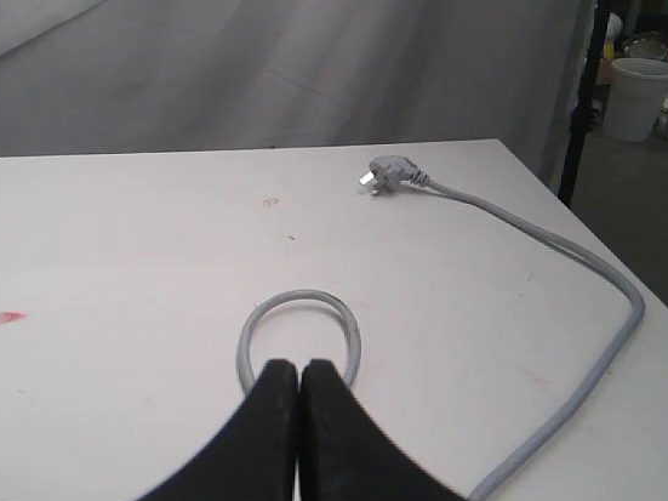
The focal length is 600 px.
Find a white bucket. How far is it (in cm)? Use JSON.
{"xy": [644, 79], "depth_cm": 262.2}
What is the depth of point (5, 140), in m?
0.930
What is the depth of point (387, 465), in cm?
7.7
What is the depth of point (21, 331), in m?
0.416
